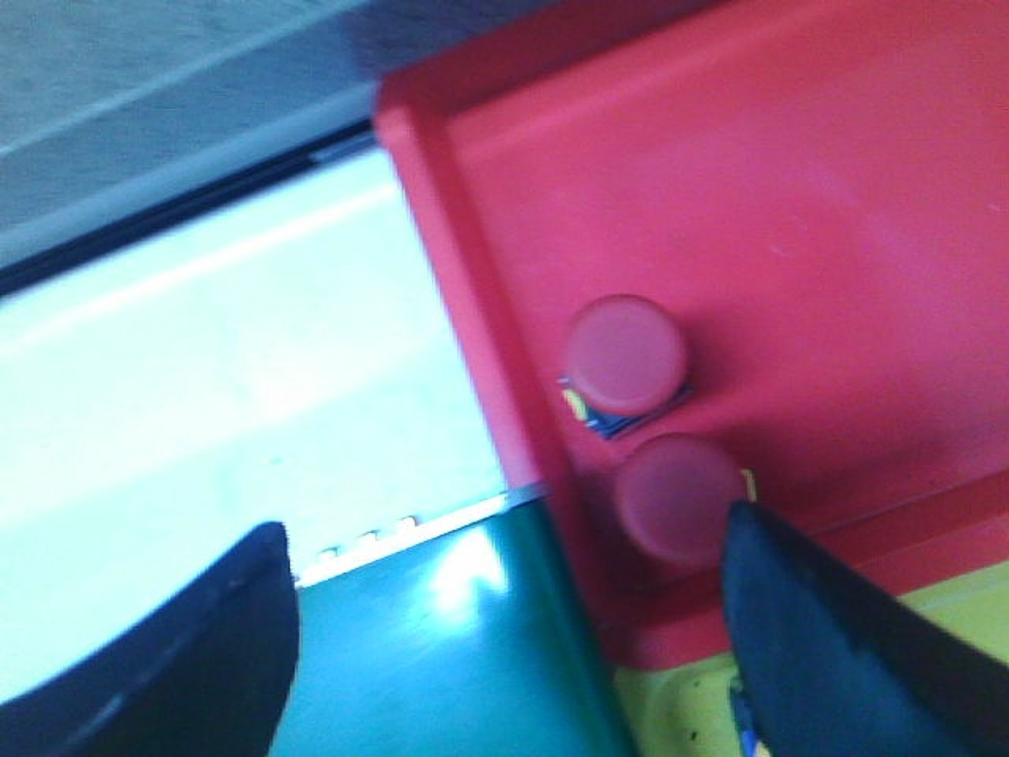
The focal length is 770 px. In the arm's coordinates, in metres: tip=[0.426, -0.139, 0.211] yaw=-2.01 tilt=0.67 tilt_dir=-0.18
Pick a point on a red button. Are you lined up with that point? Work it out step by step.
Red button: pixel (625, 355)
Going straight down, the gripper lands at: (611, 580)
Error right in the image ≈ 0.015 m
Error up in the image ≈ 0.062 m
Image right, in the arm's axes = (cos(yaw), sin(yaw)) = (cos(-2.01), sin(-2.01)) = (-0.425, -0.905)
Image up, in the arm's axes = (-sin(yaw), cos(yaw)) = (0.905, -0.425)
Move = error right · image right + error up · image up = 0.015 · (-0.425, -0.905) + 0.062 · (0.905, -0.425) = (0.050, -0.040) m
New position = tip + move = (0.426, -0.139) + (0.050, -0.040) = (0.476, -0.179) m
Distance to move = √(0.050² + (-0.040)²) = 0.064 m
Lined up (within 0.02 m)? 0.064 ≥ 0.02, so no
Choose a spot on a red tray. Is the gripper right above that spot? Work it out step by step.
Red tray: pixel (782, 169)
Going straight down, the gripper lands at: (611, 580)
Error right in the image ≈ 0.077 m
Error up in the image ≈ 0.150 m
Image right, in the arm's axes = (cos(yaw), sin(yaw)) = (cos(-2.01), sin(-2.01)) = (-0.425, -0.905)
Image up, in the arm's axes = (-sin(yaw), cos(yaw)) = (0.905, -0.425)
Move = error right · image right + error up · image up = 0.077 · (-0.425, -0.905) + 0.150 · (0.905, -0.425) = (0.103, -0.133) m
New position = tip + move = (0.426, -0.139) + (0.103, -0.133) = (0.529, -0.272) m
Distance to move = √(0.103² + (-0.133)²) = 0.168 m
Lined up (within 0.02 m)? 0.168 ≥ 0.02, so no
